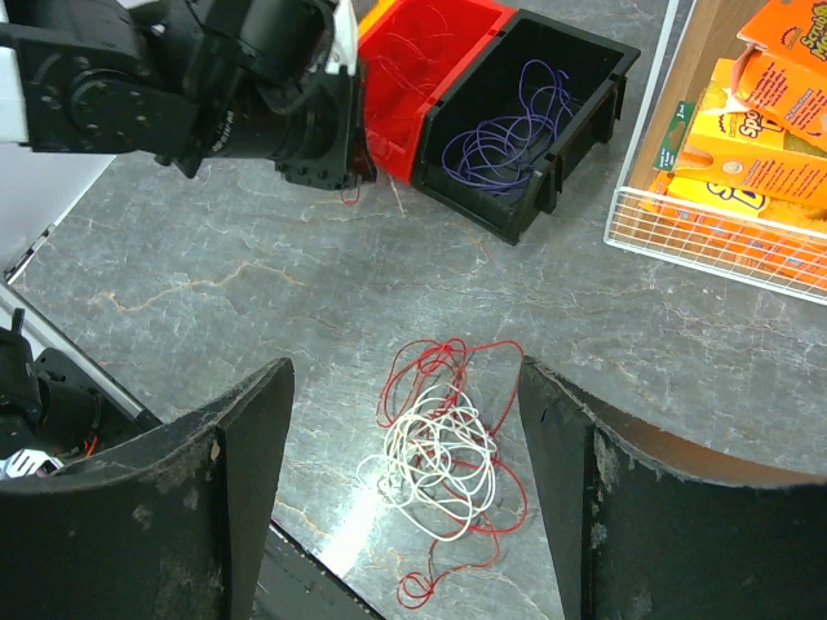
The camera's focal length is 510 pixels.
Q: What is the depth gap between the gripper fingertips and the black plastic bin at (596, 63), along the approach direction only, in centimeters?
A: 35.6
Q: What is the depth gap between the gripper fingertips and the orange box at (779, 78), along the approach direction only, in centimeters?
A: 21.2
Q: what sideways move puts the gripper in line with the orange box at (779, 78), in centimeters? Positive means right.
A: 22.4
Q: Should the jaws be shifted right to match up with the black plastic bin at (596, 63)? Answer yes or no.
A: yes
